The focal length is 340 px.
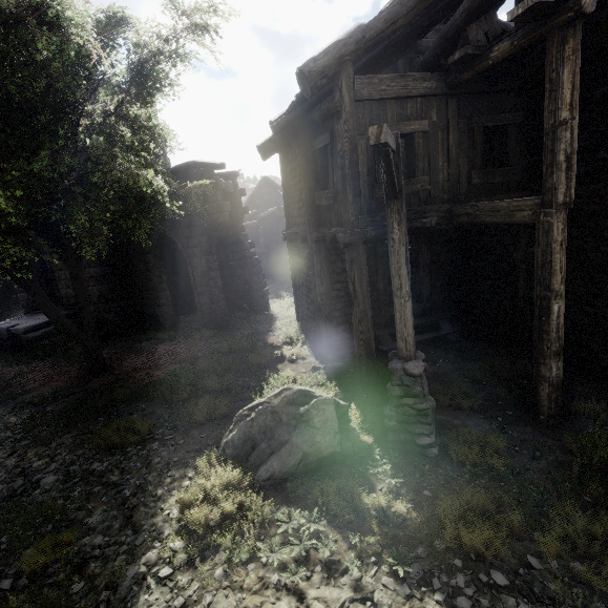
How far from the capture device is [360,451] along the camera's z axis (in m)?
5.81

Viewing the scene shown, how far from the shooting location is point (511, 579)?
381 centimetres

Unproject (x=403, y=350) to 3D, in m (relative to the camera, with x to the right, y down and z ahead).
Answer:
(1.68, 0.77, 5.69)

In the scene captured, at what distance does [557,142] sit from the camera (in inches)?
203

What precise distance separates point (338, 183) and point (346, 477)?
581 centimetres

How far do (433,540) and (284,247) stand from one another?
25505mm

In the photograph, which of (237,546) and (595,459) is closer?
(237,546)

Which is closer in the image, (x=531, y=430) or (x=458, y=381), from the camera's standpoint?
(x=531, y=430)

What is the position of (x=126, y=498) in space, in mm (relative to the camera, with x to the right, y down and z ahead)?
(-2781, 3038, 5316)

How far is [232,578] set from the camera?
3.95 metres

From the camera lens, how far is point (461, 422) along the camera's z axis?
6456mm

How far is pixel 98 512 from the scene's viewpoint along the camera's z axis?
16.7 ft

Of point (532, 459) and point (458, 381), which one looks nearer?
point (532, 459)

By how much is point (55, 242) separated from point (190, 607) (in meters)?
9.66

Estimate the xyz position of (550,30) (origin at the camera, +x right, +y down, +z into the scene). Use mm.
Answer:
(3660, -4055, 4918)

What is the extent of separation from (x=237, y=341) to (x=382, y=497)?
7704mm

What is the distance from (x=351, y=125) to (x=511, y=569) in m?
7.34

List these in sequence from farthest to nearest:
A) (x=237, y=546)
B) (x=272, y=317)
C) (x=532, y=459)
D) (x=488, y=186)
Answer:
(x=272, y=317) > (x=488, y=186) > (x=532, y=459) > (x=237, y=546)

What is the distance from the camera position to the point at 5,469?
629 cm

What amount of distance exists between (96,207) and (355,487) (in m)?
9.54

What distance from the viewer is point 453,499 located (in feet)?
16.1

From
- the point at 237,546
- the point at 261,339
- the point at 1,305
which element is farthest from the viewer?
the point at 1,305

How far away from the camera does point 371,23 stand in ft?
20.6
